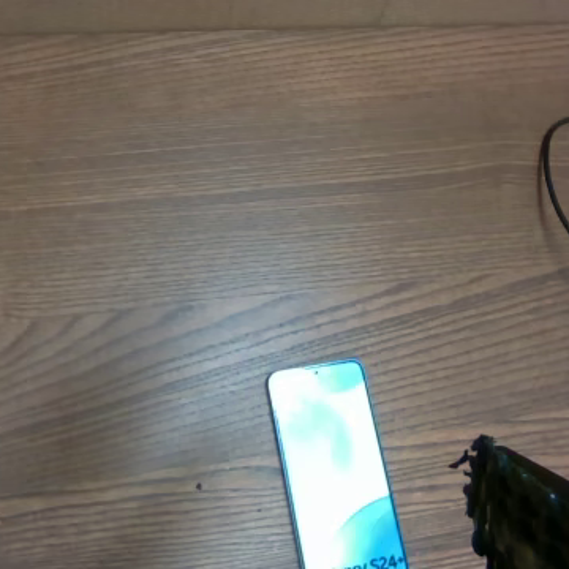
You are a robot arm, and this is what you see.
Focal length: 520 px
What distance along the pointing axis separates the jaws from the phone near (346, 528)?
approximately 0.18 m

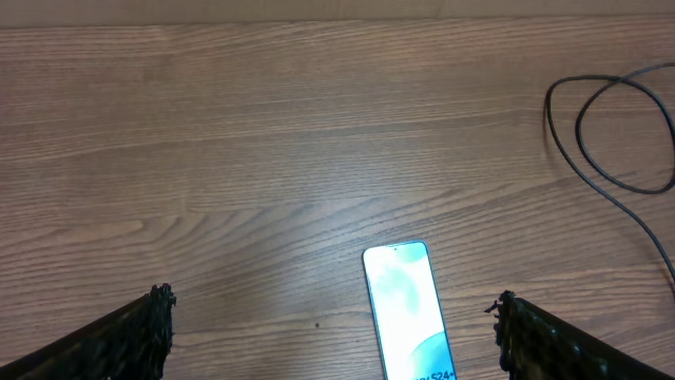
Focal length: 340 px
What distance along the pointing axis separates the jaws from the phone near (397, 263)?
approximately 0.24 m

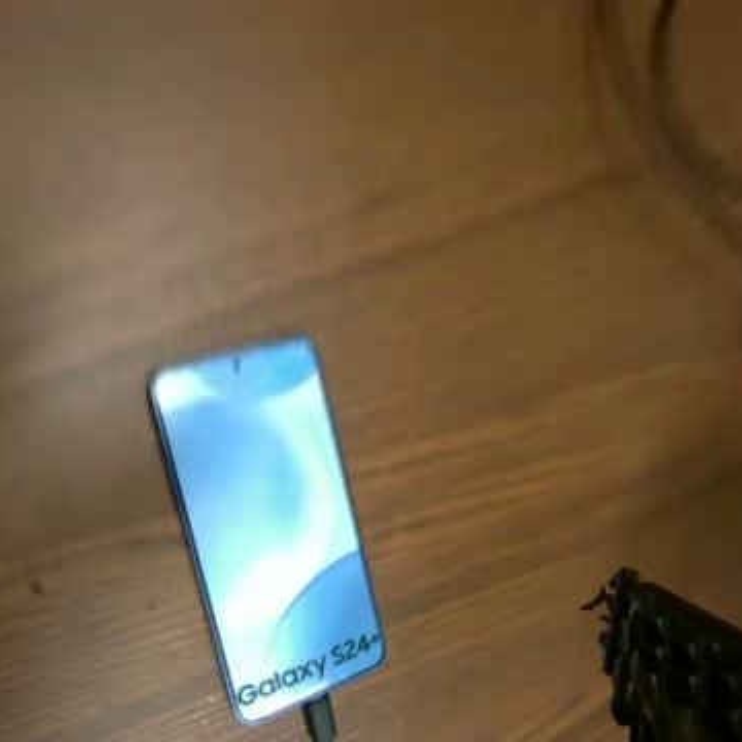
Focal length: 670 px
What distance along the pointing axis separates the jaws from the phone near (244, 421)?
approximately 0.18 m

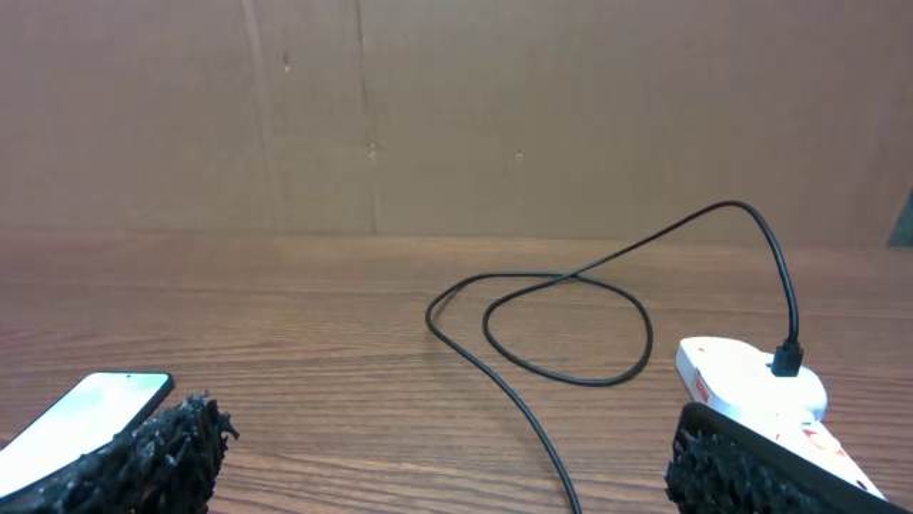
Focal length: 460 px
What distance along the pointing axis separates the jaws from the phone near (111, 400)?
approximately 0.20 m

